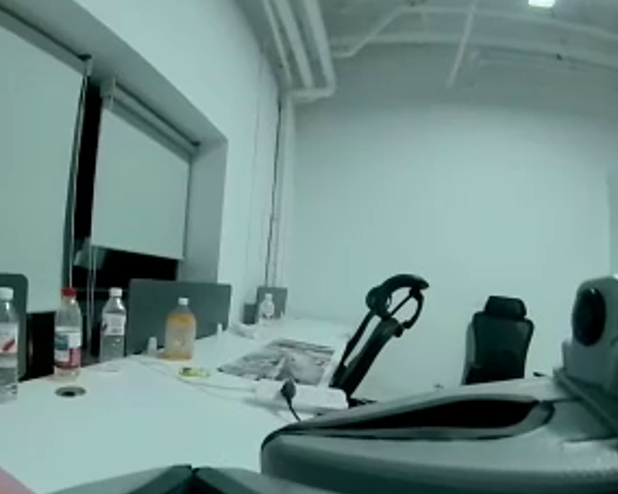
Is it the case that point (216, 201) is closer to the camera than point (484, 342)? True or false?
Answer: True
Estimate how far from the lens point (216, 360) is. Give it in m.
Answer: 1.016 m
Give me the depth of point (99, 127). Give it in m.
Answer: 1.014 m
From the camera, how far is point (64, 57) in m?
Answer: 0.783 m
